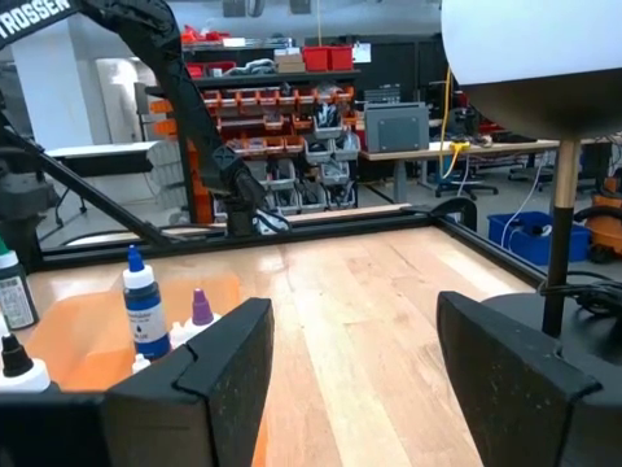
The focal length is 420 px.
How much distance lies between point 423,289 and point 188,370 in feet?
1.685

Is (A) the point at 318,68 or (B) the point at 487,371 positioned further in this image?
(A) the point at 318,68

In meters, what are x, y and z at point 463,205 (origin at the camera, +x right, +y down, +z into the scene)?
(0.292, -0.053, 0.800)

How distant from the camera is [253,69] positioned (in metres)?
2.214

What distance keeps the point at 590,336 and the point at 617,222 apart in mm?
2650

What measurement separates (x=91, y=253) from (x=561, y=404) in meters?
0.809

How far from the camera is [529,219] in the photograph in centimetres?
272.0

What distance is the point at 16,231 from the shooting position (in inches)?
20.44

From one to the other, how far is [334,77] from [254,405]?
2.322 metres

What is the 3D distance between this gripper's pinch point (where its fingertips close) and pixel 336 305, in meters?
0.422

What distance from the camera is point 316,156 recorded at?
2227 millimetres

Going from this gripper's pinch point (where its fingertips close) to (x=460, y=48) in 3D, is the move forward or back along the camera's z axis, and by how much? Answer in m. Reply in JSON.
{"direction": "forward", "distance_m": 0.201}

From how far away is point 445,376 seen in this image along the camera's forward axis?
1.232 ft

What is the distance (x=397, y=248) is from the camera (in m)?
0.705

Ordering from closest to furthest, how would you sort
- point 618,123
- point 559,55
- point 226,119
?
point 559,55 < point 618,123 < point 226,119

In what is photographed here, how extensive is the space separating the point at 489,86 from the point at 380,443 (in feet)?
0.894

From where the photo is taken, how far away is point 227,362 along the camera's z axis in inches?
2.62

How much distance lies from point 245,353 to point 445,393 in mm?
326

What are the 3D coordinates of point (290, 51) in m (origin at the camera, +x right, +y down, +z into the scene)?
(-0.107, -0.972, 2.239)

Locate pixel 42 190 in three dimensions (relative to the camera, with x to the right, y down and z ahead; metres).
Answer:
(-0.310, -0.050, 0.484)

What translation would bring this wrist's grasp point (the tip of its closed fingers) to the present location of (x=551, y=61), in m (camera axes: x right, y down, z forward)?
(0.143, -0.130, 0.158)

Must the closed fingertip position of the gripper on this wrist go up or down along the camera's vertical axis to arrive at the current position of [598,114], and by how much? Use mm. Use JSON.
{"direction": "up", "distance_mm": 100}

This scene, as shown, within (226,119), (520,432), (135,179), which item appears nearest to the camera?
(520,432)

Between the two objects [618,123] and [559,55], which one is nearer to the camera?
[559,55]

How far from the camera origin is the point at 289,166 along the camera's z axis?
2.339 m

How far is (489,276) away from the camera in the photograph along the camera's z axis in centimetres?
57.1

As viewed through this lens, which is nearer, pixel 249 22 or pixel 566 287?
pixel 566 287
